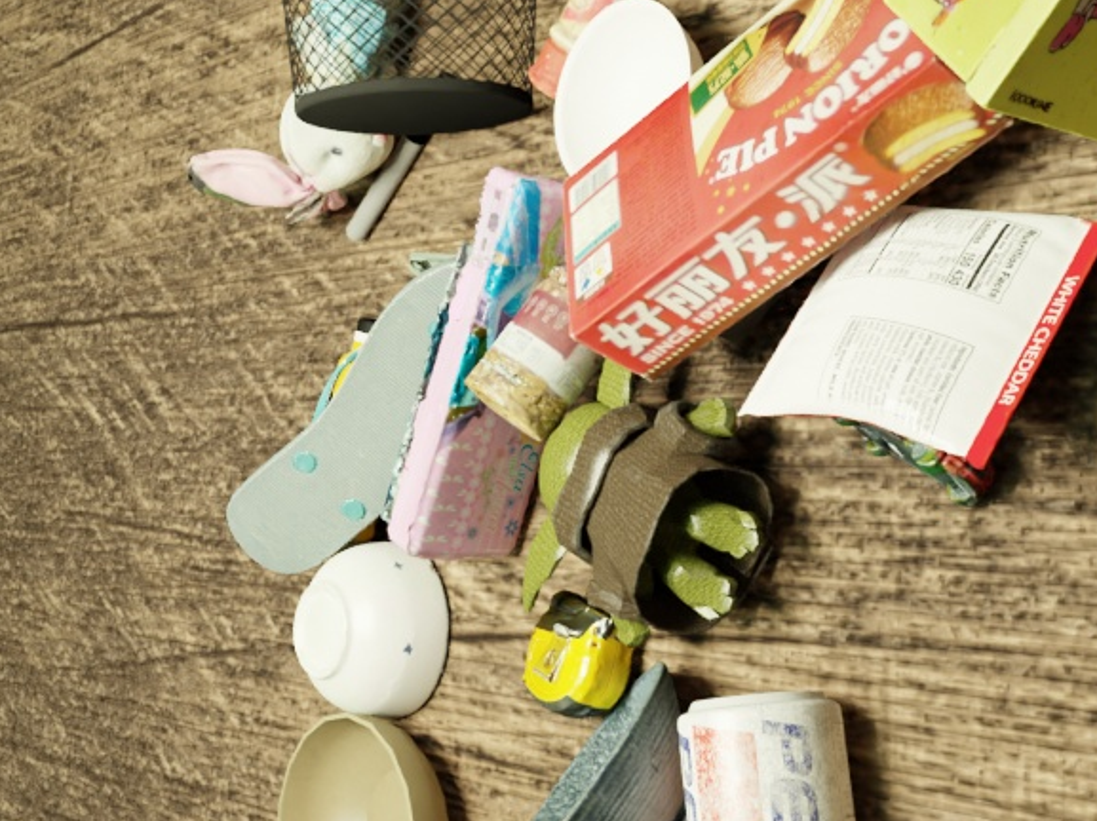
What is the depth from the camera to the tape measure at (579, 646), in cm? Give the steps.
Edges: (607, 614), (549, 709)
Physical size parallel to the image plane ≈ 6.1 cm
Size in pixels = sqrt((607 - 549)^2 + (709 - 614)^2) = 111 px
Focal length ≈ 1740 px
Distance = focal length * physical size / size in pixels = 1740 * 6.1 / 111 = 95.6 cm
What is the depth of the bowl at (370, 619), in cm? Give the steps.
Edges: (372, 541), (372, 716)
Physical size parallel to the image plane ≈ 11.2 cm
Size in pixels = 716 - 541 = 175 px
Distance = focal length * physical size / size in pixels = 1740 * 11.2 / 175 = 111.4 cm
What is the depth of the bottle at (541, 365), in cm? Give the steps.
Edges: (564, 268), (472, 391)
Physical size parallel to the image plane ≈ 8.5 cm
Size in pixels = sqrt((564 - 472)^2 + (391 - 268)^2) = 154 px
Distance = focal length * physical size / size in pixels = 1740 * 8.5 / 154 = 96.0 cm
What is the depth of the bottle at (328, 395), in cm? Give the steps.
Edges: (360, 318), (361, 540)
Physical size parallel to the image plane ≈ 14.7 cm
Size in pixels = sqrt((361 - 360)^2 + (540 - 318)^2) = 222 px
Distance = focal length * physical size / size in pixels = 1740 * 14.7 / 222 = 115.2 cm
